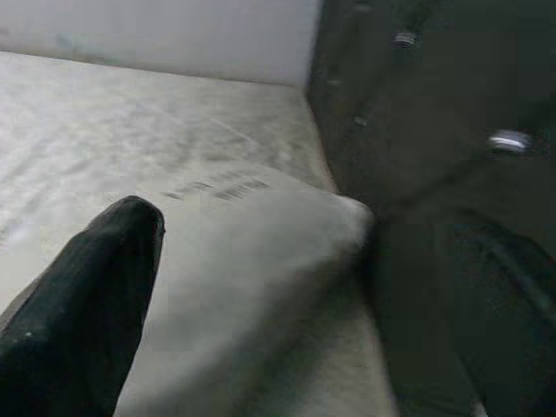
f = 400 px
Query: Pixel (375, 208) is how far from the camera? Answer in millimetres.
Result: Roughly 639 mm
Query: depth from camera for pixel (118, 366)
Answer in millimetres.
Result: Roughly 76 mm
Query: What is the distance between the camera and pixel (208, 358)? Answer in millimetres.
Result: Roughly 354 mm
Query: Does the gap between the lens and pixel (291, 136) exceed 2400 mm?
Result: Nope
